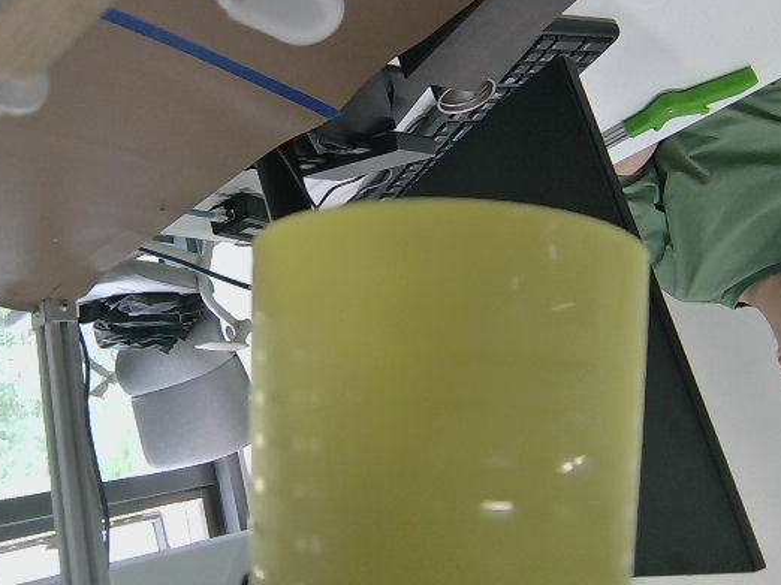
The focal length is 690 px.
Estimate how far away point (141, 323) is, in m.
1.987
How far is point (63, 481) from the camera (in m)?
0.615
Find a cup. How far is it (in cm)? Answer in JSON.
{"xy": [448, 352], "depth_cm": 10.6}
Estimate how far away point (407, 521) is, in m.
0.106
